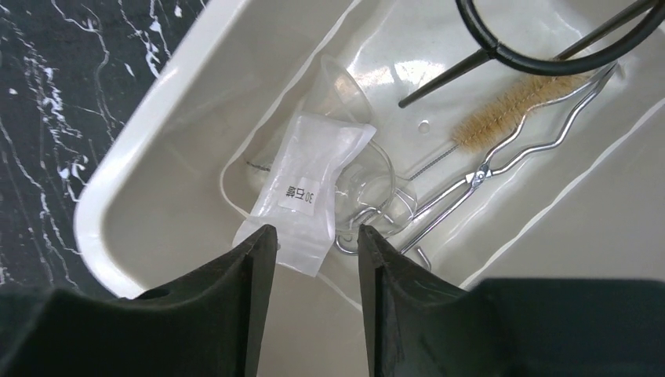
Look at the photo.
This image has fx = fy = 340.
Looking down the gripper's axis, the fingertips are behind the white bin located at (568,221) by 3.3 centimetres.
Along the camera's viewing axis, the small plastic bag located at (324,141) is 20.0 centimetres out.
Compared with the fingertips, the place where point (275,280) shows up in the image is lower.
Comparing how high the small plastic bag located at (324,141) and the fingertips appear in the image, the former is higher.
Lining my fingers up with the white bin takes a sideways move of 15.1 centimetres to the right.
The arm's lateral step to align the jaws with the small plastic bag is 0.4 centimetres to the right.
